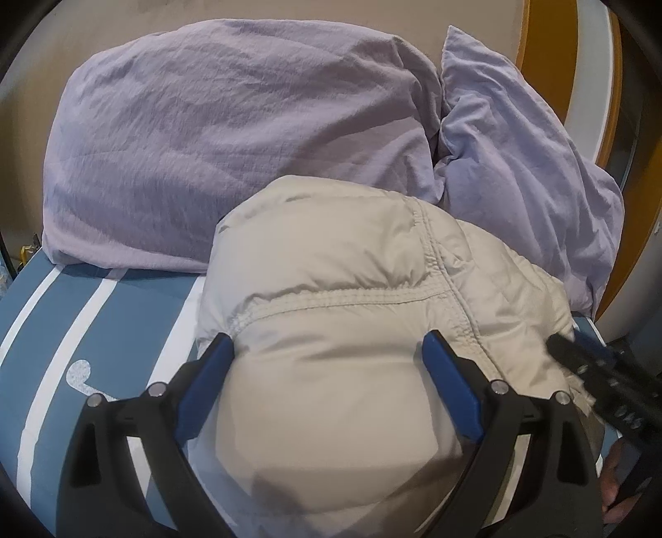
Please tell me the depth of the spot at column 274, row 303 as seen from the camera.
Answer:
The depth is 11.4cm.
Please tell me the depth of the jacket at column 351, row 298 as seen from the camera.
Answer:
The depth is 11.8cm.
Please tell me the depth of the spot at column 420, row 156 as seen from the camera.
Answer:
The depth is 27.4cm.
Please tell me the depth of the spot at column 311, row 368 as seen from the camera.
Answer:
The depth is 9.9cm.
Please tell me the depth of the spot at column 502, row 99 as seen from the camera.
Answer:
The depth is 22.0cm.
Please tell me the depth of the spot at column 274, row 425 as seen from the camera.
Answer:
The depth is 8.6cm.
